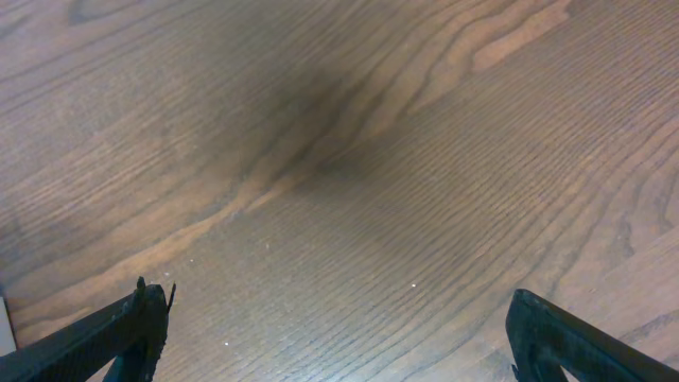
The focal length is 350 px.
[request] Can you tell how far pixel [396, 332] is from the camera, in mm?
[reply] Its depth is about 247 mm.
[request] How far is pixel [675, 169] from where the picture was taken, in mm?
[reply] That's 263 mm.
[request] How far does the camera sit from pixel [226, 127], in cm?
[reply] Its depth is about 29.1 cm.
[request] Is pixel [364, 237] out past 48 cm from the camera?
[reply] Nope
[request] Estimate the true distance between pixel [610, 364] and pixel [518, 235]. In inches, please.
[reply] Close to 8.5 in.
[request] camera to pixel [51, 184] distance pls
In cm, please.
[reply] Maybe 28.7 cm.
